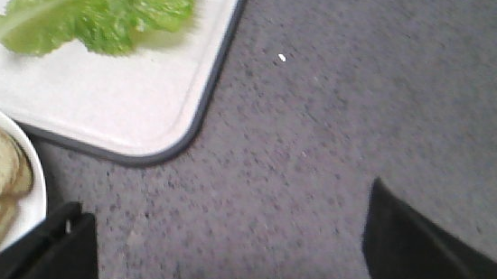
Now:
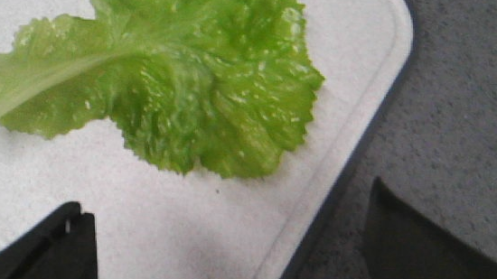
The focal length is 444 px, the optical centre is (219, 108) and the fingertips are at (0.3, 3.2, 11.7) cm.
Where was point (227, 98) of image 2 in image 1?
[140, 5]
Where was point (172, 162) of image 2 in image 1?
[119, 50]
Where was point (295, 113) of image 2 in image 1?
[181, 1]
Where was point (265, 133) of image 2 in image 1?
[168, 15]
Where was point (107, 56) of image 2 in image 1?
out of view
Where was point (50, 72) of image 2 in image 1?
[32, 9]
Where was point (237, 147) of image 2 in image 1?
[154, 28]
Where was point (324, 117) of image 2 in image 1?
[206, 12]
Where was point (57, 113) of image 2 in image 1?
[42, 38]
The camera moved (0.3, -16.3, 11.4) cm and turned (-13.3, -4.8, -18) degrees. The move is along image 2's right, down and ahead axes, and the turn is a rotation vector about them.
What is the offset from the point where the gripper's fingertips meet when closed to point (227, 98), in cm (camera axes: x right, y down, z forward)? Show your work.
In image 1: (140, 5)
Lens distortion: small
Corrected for the turn = (140, 5) rotated by (13.3, 4.8, 18) degrees = (227, -125)
Parallax in y = -125 - 98 = -223 px
Pixels from centre = -125 - 108 = -233 px
Depth = (focal length * move down - pixels from centre * move ahead) / parallax = (444 * (-16.3) - (-233) * 11.4) / (-223) = (-7237.2 - (-2656.2)) / (-223) = -4581 / (-223) = 20.5 cm
Right of the camera = (x - centre x) * depth / focal length = (227 - 219) * 20.5 / 444 = 0.4 cm
Down from the camera = (y - centre y) * depth / focal length = (98 - 108) * 20.5 / 444 = -0.5 cm
Offset = (right, down, depth) - fingertips = (0.4, -0.5, 20.5) - (0.3, 3.2, 11.7) = (0.1, -3.7, 8.8) cm
Is that point where the fingertips would close? no
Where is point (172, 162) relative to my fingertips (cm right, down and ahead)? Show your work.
In image 1: (119, 50)
Lens distortion: small
Corrected for the turn = (119, 50) rotated by (13.3, 4.8, 18) degrees = (192, -81)
Parallax in y = -81 - 162 = -243 px
Pixels from centre = -81 - 108 = -189 px
Depth = (focal length * move down - pixels from centre * move ahead) / parallax = (444 * (-16.3) - (-189) * 11.4) / (-243) = (-7237.2 - (-2154.6)) / (-243) = -5082.6 / (-243) = 20.9 cm
Right of the camera = (x - centre x) * depth / focal length = (172 - 219) * 20.9 / 444 = -2.2 cm
Down from the camera = (y - centre y) * depth / focal length = (162 - 108) * 20.9 / 444 = 2.5 cm
Offset = (right, down, depth) - fingertips = (-2.2, 2.5, 20.9) - (0.3, 3.2, 11.7) = (-2.5, -0.7, 9.2) cm
Is that point where the fingertips would close? no
